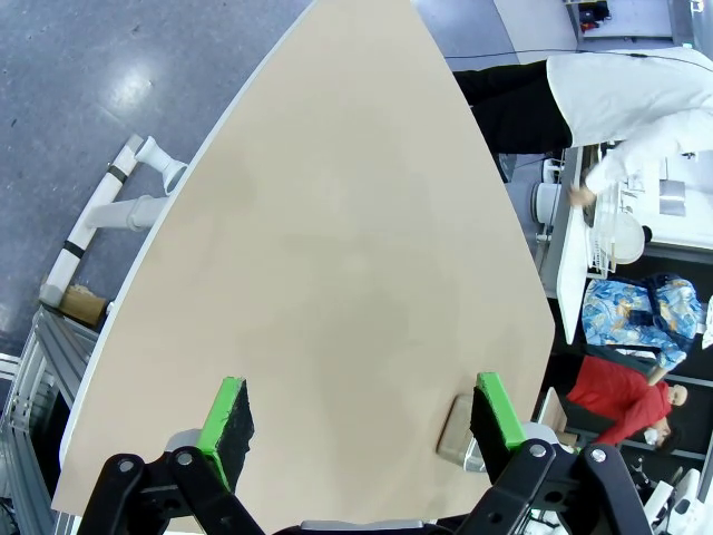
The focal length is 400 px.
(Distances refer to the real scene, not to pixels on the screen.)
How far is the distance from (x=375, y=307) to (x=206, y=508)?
352 mm

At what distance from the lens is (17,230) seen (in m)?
0.72

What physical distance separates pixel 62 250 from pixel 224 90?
0.67 m

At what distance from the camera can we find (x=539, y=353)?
41.07 inches

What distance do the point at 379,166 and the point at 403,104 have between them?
8.7 cm

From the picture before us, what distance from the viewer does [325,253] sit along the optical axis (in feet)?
1.16

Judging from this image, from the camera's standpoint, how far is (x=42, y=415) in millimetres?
626

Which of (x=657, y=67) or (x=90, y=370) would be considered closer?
(x=90, y=370)

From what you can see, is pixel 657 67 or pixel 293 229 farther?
pixel 657 67

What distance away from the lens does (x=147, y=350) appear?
235mm

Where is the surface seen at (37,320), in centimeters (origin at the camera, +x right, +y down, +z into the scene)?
(-70.4, 10.3, 69.5)

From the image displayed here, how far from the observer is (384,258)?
42.1 cm

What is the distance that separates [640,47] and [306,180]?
6.33 metres

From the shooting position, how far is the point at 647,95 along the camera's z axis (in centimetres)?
87.4

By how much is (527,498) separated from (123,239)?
1.08 m

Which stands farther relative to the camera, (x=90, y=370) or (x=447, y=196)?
(x=447, y=196)

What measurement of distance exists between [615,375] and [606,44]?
515.2 centimetres

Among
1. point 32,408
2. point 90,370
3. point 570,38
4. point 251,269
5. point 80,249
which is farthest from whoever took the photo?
point 570,38

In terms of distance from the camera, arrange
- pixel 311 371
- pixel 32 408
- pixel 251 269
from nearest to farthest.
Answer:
pixel 251 269, pixel 311 371, pixel 32 408

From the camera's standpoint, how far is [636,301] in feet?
5.41

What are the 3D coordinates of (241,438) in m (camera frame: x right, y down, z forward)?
(-0.036, 0.052, 0.118)

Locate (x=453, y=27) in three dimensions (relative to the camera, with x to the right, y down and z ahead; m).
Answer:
(0.610, -1.525, 2.133)

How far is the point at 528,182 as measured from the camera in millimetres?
2967
